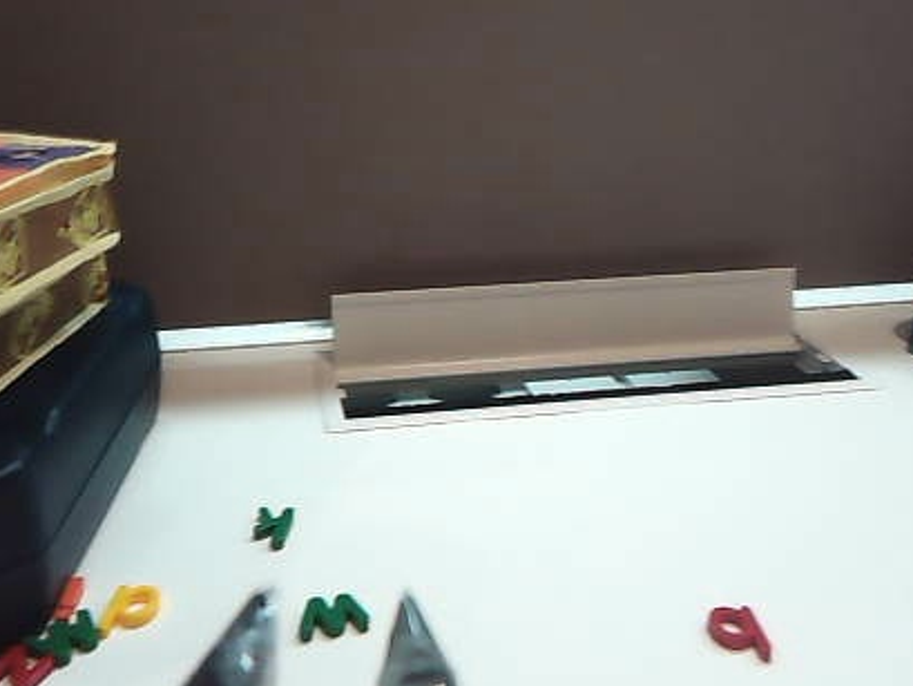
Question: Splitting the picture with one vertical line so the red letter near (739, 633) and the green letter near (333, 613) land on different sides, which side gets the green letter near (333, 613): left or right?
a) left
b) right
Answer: a

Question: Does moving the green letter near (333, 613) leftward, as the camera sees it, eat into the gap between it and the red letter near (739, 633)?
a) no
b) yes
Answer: a

